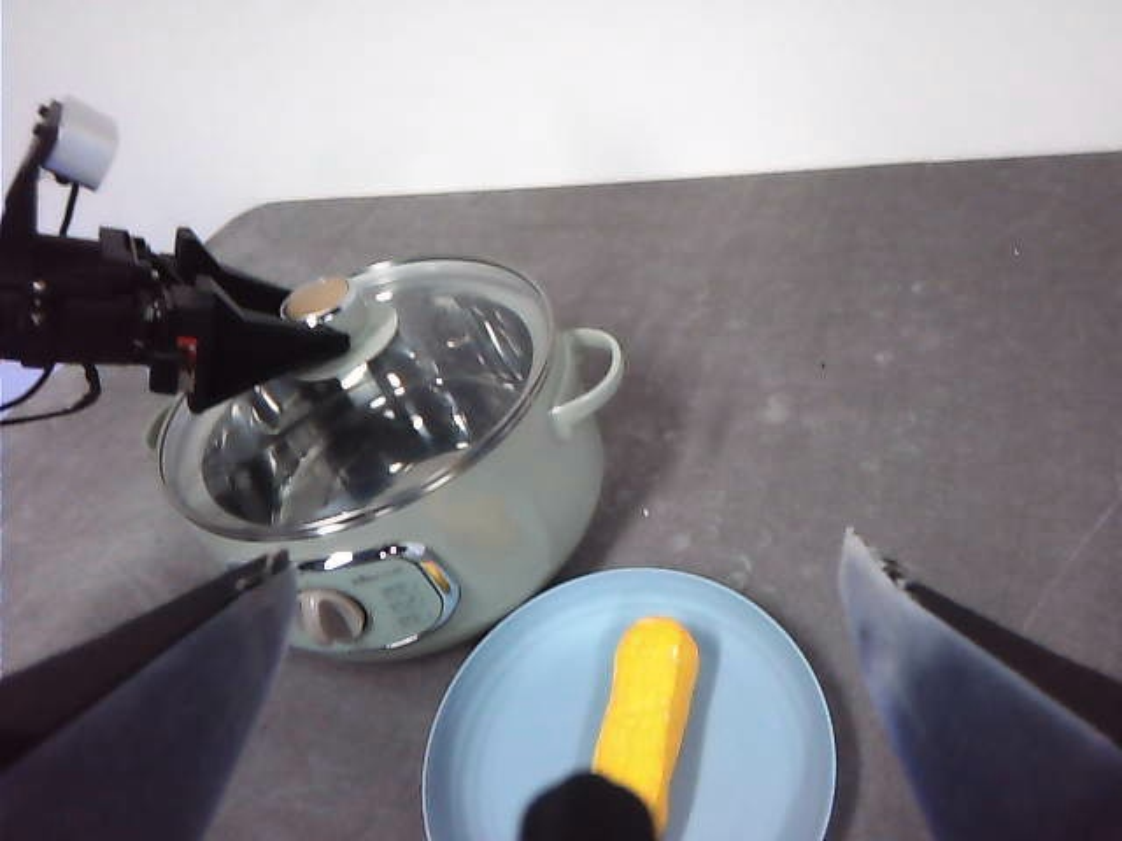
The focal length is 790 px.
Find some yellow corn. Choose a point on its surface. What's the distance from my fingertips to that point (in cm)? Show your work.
Where the fingertips would meet: at (574, 570), depth ≈ 13.4 cm
Yellow corn: at (656, 652), depth ≈ 39.4 cm
Forward = object depth − fingertip depth = 39.4 − 13.4 = 26.0 cm
Right of the fingertips ≈ 4.1 cm
Down from the fingertips ≈ 9.1 cm
Distance = √(forward² + right² + down²) = √(26.0² + 4.1² + 9.1²) = 27.8 cm
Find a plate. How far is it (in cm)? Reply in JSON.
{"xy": [516, 726], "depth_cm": 42.3}
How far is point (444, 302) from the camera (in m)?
0.527
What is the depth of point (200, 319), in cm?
38.3
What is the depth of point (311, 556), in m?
0.385
